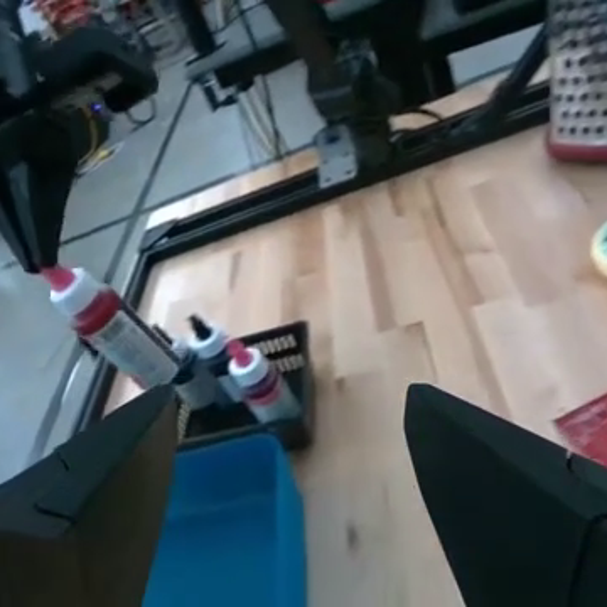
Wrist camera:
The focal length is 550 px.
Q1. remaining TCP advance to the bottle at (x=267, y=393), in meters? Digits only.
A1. 0.286

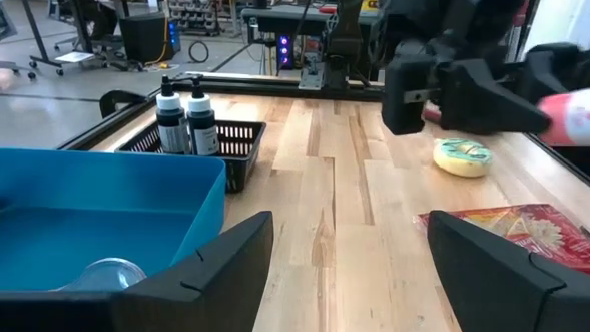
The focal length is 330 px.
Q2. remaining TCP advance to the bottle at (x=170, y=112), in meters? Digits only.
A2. 0.302

